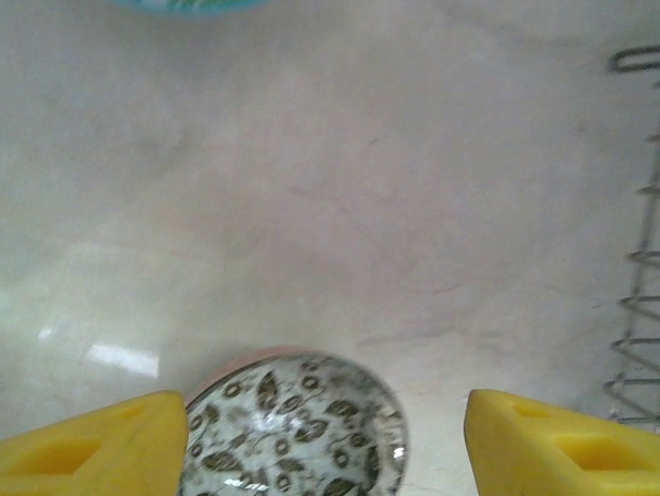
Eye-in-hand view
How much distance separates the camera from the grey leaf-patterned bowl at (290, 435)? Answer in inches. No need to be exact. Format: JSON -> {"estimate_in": 9}
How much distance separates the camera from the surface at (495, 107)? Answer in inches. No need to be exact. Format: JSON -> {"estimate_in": 10}
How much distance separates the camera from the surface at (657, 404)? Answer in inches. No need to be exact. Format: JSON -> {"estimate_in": 13}
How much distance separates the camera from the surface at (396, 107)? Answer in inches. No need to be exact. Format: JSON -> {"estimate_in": 9}
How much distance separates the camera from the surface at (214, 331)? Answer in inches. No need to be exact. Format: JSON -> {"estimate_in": 9}
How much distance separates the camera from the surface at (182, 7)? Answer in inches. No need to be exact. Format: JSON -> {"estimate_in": 5}
